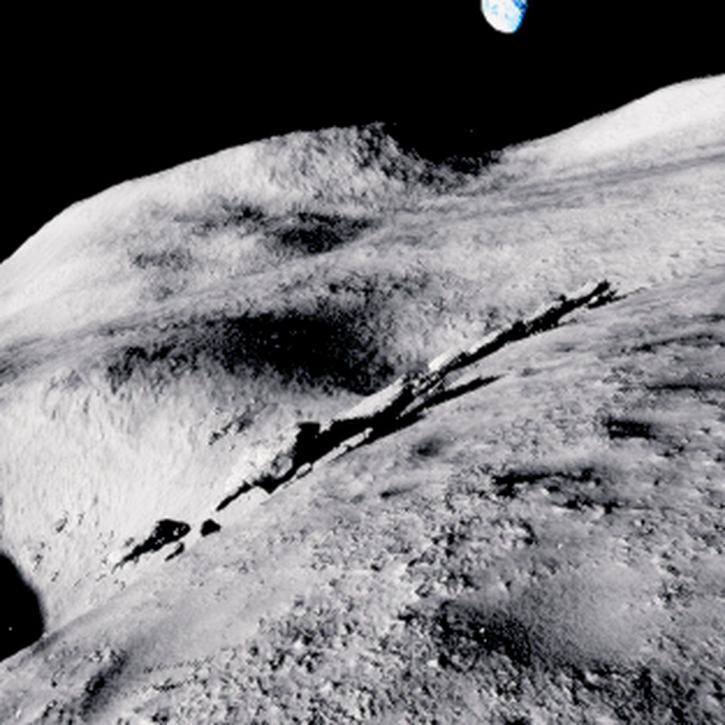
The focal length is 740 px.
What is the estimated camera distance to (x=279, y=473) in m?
8.87

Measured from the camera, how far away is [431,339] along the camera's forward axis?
77902mm

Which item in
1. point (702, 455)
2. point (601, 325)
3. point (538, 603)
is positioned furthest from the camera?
point (601, 325)

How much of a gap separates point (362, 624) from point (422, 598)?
1.16 ft

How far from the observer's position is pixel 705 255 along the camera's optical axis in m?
72.0

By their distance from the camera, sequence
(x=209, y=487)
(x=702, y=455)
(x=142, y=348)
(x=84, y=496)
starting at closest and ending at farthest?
1. (x=702, y=455)
2. (x=209, y=487)
3. (x=84, y=496)
4. (x=142, y=348)

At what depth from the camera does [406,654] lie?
331cm

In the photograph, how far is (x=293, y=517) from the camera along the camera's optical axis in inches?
268

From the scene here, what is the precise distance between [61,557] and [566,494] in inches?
2457

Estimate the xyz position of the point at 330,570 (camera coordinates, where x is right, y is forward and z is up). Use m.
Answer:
(-0.22, 4.89, -1.44)

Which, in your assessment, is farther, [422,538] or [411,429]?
[411,429]

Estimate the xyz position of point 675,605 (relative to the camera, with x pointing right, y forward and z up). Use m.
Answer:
(1.41, 3.17, -1.10)

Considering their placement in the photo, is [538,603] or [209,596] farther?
[209,596]

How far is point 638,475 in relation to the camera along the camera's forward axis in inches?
188

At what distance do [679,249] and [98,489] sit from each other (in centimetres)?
6112

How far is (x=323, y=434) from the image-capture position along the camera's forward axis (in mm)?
10371

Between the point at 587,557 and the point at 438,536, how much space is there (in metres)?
1.19

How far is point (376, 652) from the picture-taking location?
11.2 ft

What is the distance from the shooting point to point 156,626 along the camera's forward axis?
199 inches

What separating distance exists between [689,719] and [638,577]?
3.56 feet

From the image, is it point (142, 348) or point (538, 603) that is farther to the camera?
point (142, 348)

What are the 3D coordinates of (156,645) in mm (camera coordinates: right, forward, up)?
(-1355, 4675, -1869)

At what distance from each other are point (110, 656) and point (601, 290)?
16445 millimetres
